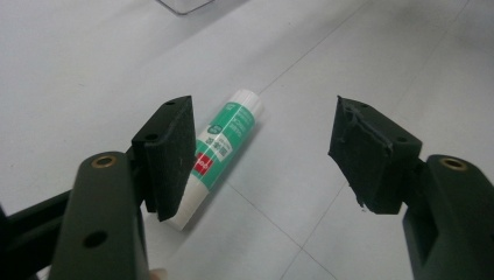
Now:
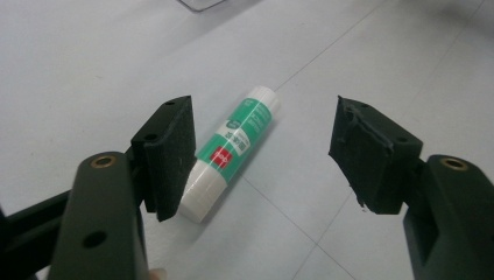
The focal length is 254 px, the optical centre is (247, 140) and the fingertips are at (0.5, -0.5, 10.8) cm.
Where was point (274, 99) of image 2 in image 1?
[257, 102]
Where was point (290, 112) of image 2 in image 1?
[275, 114]
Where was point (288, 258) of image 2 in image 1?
[272, 263]
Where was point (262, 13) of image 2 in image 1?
[248, 14]
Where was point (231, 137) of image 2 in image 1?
[212, 142]
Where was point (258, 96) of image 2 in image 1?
[240, 99]
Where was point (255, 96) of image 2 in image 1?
[237, 99]
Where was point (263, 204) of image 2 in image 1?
[248, 209]
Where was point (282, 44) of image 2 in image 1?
[267, 45]
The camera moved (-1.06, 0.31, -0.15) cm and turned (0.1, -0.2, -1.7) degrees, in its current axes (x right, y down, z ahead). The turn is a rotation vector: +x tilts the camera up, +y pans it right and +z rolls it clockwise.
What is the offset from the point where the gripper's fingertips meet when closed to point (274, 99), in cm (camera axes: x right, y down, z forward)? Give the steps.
In image 1: (257, 102)
Lens distortion: small
With the camera's turn undone = (257, 102) rotated by (-0.1, 0.2, 1.7) degrees = (259, 103)
Parallax in x = 259 − 274 = -15 px
Pixels from centre = 259 − 247 = 12 px
Depth = (focal length × move right − pixels from centre × move ahead) ÷ parallax = (254 × (-1.06) − 12 × (-0.15)) ÷ (-15) = (-269.24 − (-1.8)) ÷ (-15) = -267.44 ÷ (-15) = 17.8 cm
Right of the camera = (x − centre x) × depth ÷ focal length = (274 − 247) × 17.8 ÷ 254 = 1.9 cm
Down from the camera = (y − centre y) × depth ÷ focal length = (99 − 140) × 17.8 ÷ 254 = -2.9 cm
Offset = (right, down, depth) − fingertips = (1.9, -2.9, 17.8) − (0.5, -0.5, 10.8) = (1.4, -2.4, 7.0) cm
Between the fingers? no
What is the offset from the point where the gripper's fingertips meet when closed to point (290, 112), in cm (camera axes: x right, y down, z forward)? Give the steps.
In image 1: (275, 114)
Lens distortion: small
With the camera's turn undone = (275, 114) rotated by (-0.1, 0.2, 1.7) degrees = (277, 115)
Parallax in x = 277 − 290 = -13 px
Pixels from centre = 277 − 247 = 30 px
Depth = (focal length × move right − pixels from centre × move ahead) ÷ parallax = (254 × (-1.06) − 30 × (-0.15)) ÷ (-13) = (-269.24 − (-4.5)) ÷ (-13) = -264.74 ÷ (-13) = 20.4 cm
Right of the camera = (x − centre x) × depth ÷ focal length = (290 − 247) × 20.4 ÷ 254 = 3.5 cm
Down from the camera = (y − centre y) × depth ÷ focal length = (112 − 140) × 20.4 ÷ 254 = -2.2 cm
Offset = (right, down, depth) − fingertips = (3.5, -2.2, 20.4) − (0.5, -0.5, 10.8) = (3.0, -1.7, 9.6) cm
Between the fingers? no
